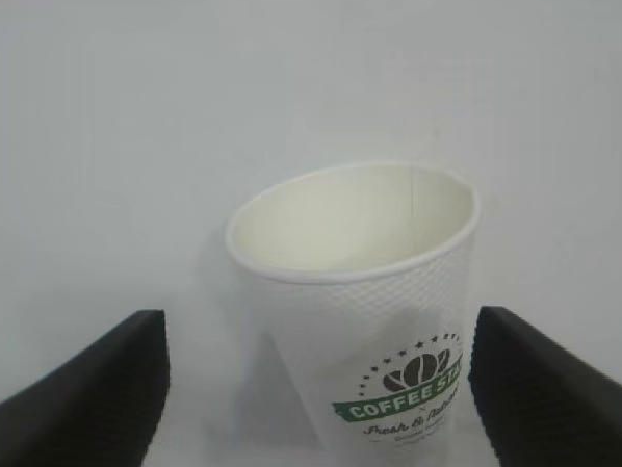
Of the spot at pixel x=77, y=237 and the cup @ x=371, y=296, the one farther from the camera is the spot at pixel x=77, y=237.
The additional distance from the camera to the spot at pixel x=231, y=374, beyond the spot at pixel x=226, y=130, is 6 centimeters.
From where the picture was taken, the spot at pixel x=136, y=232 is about 31 centimeters away.
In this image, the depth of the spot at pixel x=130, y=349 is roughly 10 centimeters.
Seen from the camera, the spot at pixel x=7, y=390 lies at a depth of 39 centimeters.
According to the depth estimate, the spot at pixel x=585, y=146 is 23 centimeters from the camera.
